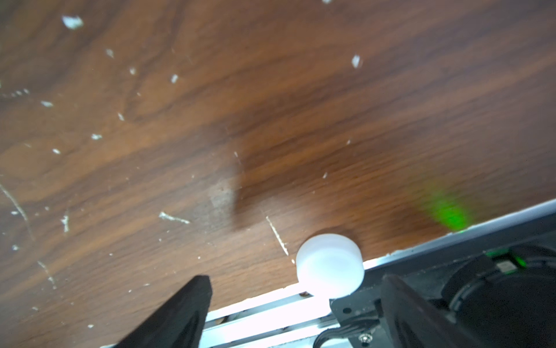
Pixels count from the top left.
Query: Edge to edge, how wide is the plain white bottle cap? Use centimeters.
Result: 3.8 cm
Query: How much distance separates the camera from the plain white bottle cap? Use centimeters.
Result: 11.1 cm
